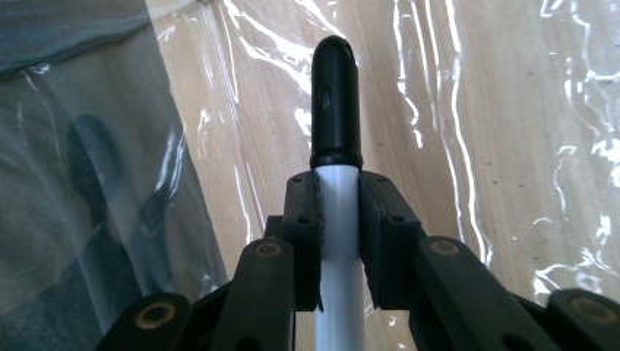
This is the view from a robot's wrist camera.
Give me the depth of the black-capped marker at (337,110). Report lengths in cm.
9.8 centimeters
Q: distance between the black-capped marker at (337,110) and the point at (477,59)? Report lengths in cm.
7.7 centimeters
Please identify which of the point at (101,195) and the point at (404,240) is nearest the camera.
the point at (404,240)
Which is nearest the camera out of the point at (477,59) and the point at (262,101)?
the point at (477,59)
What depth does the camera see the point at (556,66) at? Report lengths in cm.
12.5 centimeters
